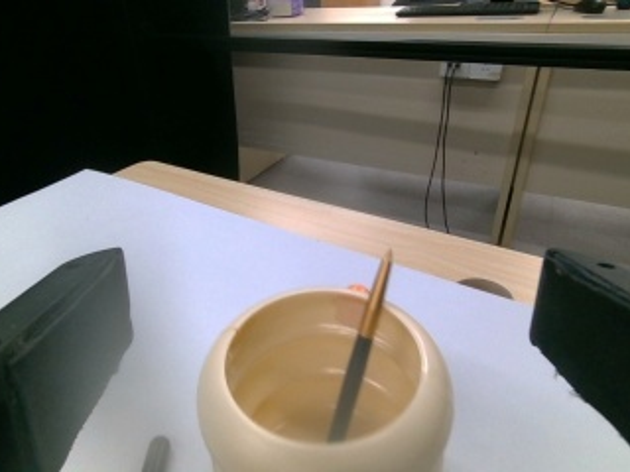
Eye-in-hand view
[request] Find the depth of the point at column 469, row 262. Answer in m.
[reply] Approx. 0.419 metres.
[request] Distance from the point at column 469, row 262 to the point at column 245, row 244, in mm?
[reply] Approx. 218 millimetres.
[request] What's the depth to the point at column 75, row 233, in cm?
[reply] Approx. 45.2 centimetres.
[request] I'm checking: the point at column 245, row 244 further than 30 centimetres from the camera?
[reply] Yes.
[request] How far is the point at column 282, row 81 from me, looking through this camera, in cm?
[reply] Approx. 160.8 centimetres.
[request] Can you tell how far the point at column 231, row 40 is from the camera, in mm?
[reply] Approx. 1213 millimetres.
